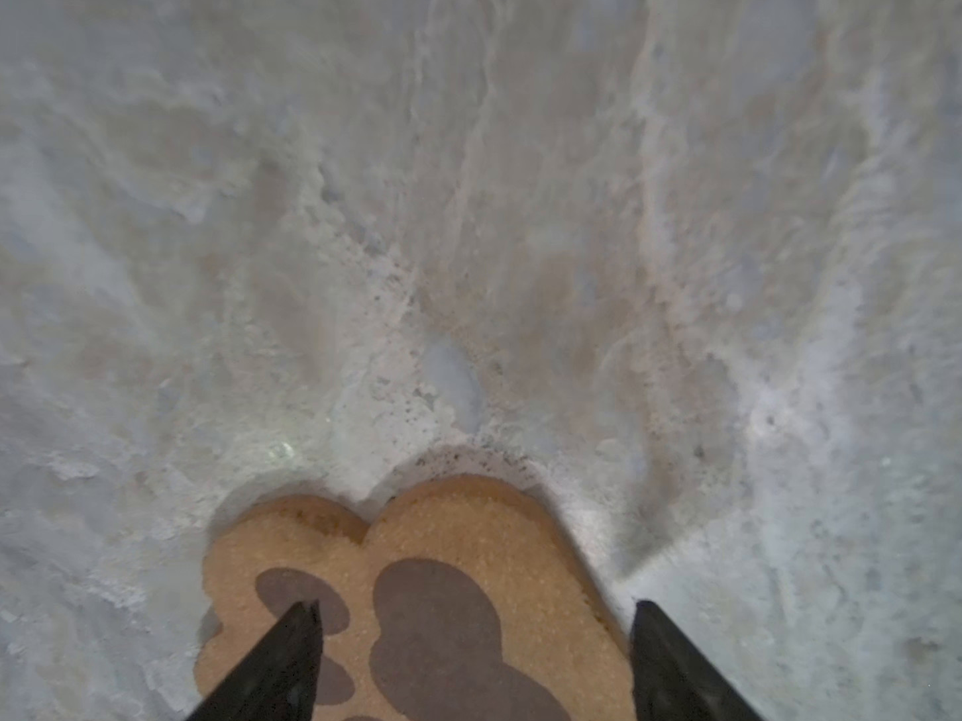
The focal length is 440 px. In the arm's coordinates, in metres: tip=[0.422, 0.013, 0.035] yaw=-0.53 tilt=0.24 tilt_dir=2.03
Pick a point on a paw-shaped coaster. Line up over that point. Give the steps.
Paw-shaped coaster: at (472, 642)
Where the gripper would land: (469, 584)
Error right in the picture ≈ 0.001 m
Error up in the picture ≈ -0.017 m
Picture right, in the arm's axes = (cos(yaw), sin(yaw)) = (cos(-0.53), sin(-0.53)) = (0.863, -0.506)
Picture up, in the arm's axes = (-sin(yaw), cos(yaw)) = (0.506, 0.863)
Move = error right · picture right + error up · picture up = 0.001 · (0.863, -0.506) + (-0.017) · (0.506, 0.863) = (-0.008, -0.015) m
New position = tip + move = (0.422, 0.013) + (-0.008, -0.015) = (0.414, -0.002) m
Length of the move = √((-0.008)² + (-0.015)²) = 0.017 m
Lined up to begin with (within 0.02 m)? 0.017 < 0.02, so yes
